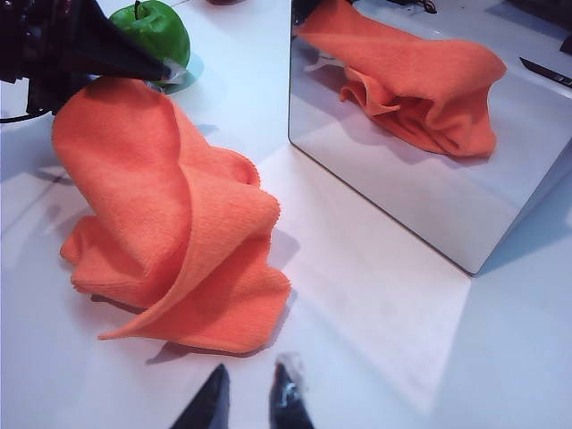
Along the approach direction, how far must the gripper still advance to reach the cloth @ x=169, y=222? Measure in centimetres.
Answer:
Approximately 14.1 centimetres.
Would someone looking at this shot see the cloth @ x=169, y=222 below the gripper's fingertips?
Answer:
No.
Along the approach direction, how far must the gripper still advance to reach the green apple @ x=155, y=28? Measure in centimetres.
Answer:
Approximately 34.7 centimetres.
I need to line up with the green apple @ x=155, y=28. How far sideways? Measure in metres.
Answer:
Estimate: 0.124 metres left.
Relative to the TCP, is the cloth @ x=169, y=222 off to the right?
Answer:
No.
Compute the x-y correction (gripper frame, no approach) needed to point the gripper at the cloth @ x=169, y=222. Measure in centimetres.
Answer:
Shift 6.7 centimetres left and 5.1 centimetres down.
